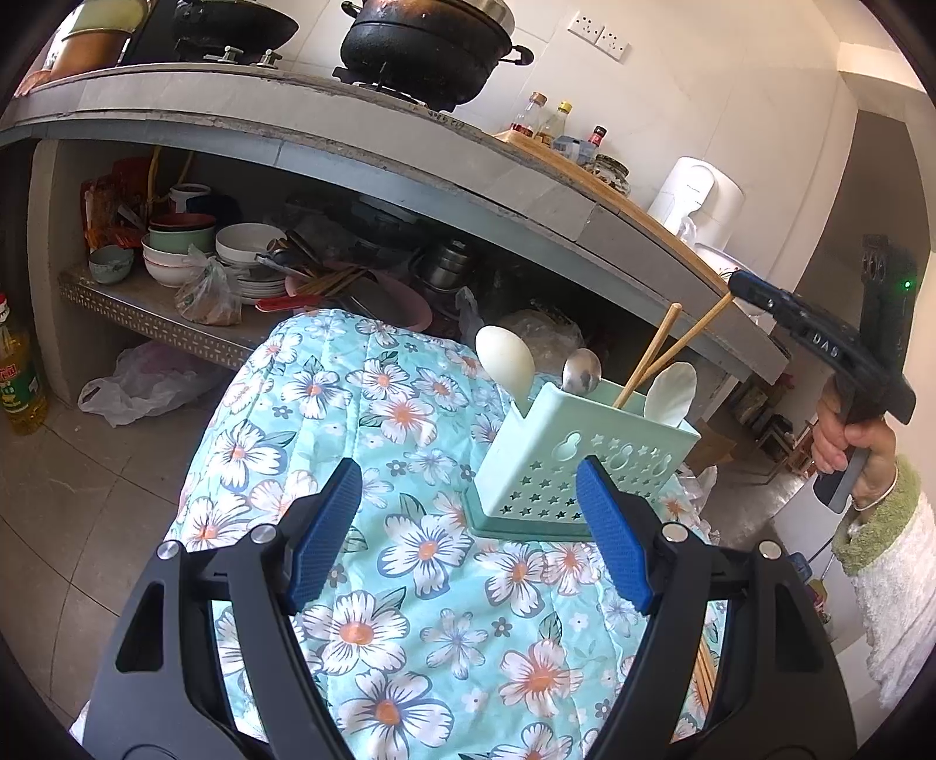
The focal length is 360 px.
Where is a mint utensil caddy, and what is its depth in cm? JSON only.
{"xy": [521, 494], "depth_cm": 27.2}
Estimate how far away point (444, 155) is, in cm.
33.1
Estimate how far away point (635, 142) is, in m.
0.809
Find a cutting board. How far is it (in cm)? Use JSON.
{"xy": [525, 144], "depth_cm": 33.9}
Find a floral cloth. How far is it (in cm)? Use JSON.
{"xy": [443, 642], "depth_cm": 18.8}
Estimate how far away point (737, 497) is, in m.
1.869
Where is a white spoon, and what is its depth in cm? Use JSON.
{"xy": [505, 357], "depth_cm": 28.1}
